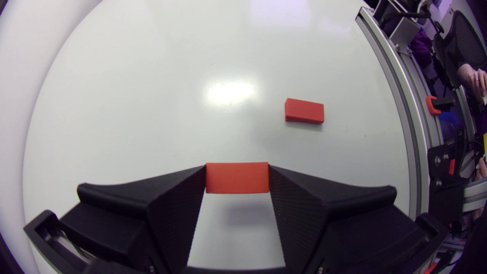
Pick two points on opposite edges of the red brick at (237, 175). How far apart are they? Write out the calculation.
Physical size: about 2.7 cm
Edges: (237, 162), (237, 194)
Apparent size = 194 - 162 = 32 px
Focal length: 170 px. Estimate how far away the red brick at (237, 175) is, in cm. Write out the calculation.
Depth = focal length * physical size / apparent size = 170 * 2.7 / 32 = 14.3 cm
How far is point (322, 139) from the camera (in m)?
0.166
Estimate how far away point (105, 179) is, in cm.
16.4
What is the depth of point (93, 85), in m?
0.220
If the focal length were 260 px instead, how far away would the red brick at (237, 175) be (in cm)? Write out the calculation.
Depth = focal length * physical size / apparent size = 260 * 2.7 / 32 = 21.9 cm
